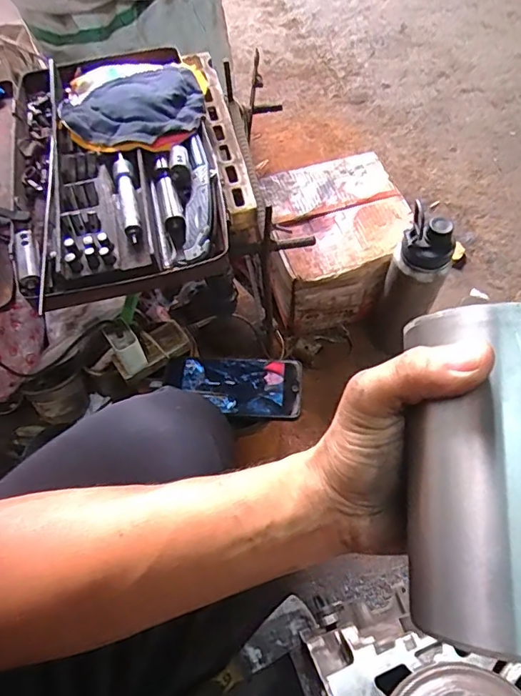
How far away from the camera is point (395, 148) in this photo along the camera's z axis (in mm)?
1086

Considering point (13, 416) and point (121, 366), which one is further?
point (13, 416)

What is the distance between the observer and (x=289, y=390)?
0.582 metres

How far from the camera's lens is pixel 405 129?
3.653 feet

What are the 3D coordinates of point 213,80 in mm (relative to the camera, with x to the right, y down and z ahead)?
(-62, -350, 651)

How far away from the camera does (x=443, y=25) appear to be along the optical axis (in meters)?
1.300

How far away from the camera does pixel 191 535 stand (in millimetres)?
255

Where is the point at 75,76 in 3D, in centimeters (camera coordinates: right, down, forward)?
(-23.0, -33.6, 61.8)

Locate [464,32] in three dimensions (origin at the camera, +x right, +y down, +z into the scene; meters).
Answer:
(0.523, -0.806, 1.273)

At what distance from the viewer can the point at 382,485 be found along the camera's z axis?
23.2 cm

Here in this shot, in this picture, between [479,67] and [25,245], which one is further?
[479,67]

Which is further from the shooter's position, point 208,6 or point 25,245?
point 208,6

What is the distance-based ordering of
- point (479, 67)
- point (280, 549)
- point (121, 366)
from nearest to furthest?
point (280, 549), point (121, 366), point (479, 67)

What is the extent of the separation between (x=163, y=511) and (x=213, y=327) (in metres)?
0.458

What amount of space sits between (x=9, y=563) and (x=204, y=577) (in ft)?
0.332

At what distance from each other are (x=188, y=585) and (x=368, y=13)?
4.960 ft

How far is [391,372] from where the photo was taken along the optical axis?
21.1 centimetres

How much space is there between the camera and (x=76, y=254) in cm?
47.0

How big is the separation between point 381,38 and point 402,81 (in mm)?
169

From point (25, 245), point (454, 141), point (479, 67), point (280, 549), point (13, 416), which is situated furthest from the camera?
point (479, 67)

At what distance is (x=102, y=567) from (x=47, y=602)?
0.109 feet

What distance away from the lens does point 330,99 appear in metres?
1.172

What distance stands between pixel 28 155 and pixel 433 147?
84.8 cm
